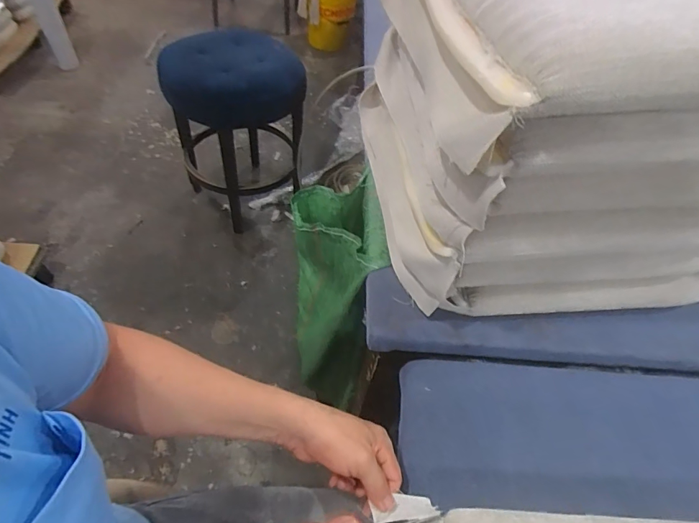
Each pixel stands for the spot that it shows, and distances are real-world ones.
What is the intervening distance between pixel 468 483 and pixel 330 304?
1.528 ft

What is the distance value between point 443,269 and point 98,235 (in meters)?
1.51

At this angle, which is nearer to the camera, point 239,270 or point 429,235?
point 429,235

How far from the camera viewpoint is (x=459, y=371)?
55.8cm

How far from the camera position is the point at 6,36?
204.6 cm

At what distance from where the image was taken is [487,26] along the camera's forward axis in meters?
0.40

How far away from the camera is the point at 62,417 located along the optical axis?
28.0 centimetres

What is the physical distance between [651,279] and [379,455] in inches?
16.62

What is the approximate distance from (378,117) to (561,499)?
605 mm

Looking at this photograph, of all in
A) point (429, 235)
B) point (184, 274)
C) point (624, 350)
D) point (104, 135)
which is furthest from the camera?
point (104, 135)

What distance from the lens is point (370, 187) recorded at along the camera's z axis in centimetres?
71.5

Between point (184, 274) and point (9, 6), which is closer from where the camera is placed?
point (184, 274)

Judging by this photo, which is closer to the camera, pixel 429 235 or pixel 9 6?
pixel 429 235

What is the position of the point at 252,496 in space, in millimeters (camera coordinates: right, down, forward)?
(-122, 296, 522)

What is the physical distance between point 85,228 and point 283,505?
1450mm

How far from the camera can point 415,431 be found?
517 millimetres

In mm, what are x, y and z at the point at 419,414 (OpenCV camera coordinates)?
(90, 195, 530)

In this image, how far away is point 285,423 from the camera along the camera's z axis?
1.390 ft

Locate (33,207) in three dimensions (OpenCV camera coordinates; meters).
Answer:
(-1.222, -0.207, 1.603)

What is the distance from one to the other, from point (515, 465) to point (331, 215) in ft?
1.75

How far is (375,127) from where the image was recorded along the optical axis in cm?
70.5

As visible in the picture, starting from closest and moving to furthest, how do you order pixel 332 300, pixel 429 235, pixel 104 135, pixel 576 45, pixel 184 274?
pixel 576 45 → pixel 429 235 → pixel 332 300 → pixel 184 274 → pixel 104 135

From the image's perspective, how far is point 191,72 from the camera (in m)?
1.26
